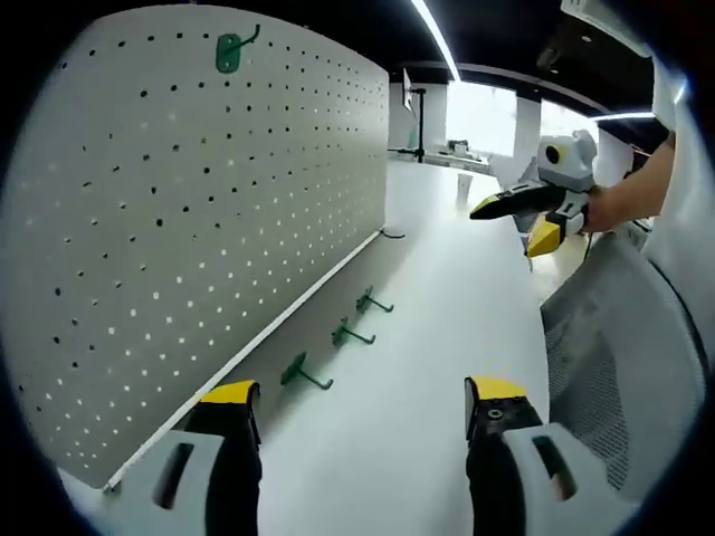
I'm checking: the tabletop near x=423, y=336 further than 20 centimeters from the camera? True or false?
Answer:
true
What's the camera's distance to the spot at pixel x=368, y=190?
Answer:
43.0 centimeters
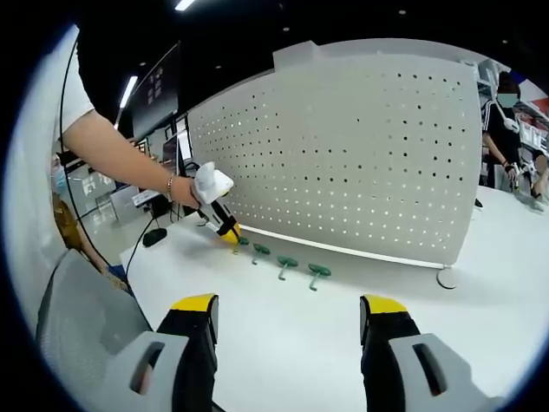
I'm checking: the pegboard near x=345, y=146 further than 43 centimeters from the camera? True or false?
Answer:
false
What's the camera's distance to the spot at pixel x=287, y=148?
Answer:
34.5 centimeters
